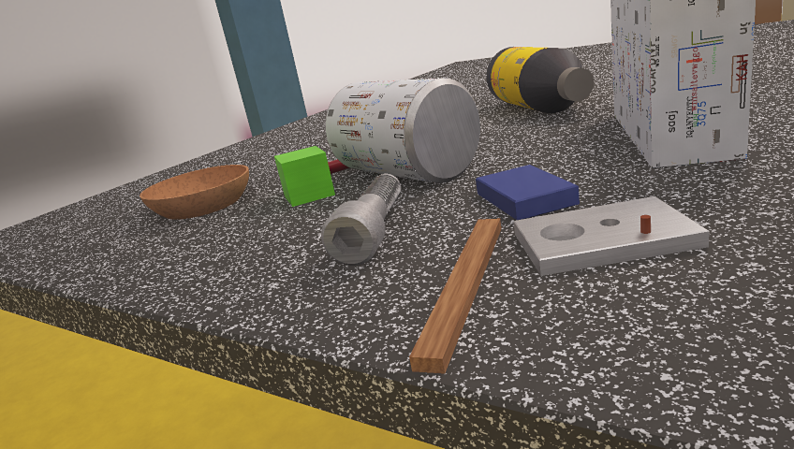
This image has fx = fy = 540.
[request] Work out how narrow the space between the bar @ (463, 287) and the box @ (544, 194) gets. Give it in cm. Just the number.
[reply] 1.2
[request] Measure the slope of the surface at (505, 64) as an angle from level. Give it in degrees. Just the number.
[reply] 53
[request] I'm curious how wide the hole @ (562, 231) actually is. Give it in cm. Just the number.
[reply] 2.1
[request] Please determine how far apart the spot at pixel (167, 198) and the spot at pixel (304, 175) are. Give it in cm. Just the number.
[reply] 10.7
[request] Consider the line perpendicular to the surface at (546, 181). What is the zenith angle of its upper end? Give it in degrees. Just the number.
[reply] 0
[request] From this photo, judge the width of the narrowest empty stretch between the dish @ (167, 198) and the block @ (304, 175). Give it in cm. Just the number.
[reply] 3.1
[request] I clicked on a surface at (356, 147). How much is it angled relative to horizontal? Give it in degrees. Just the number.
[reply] 81
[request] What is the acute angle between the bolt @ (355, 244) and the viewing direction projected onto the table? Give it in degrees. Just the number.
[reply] 17
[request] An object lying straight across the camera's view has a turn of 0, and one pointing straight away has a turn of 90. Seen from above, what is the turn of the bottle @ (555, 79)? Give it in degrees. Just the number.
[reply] 78
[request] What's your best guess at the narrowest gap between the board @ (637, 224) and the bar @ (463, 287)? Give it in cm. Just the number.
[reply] 0.9
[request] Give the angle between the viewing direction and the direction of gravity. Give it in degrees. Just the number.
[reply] 69
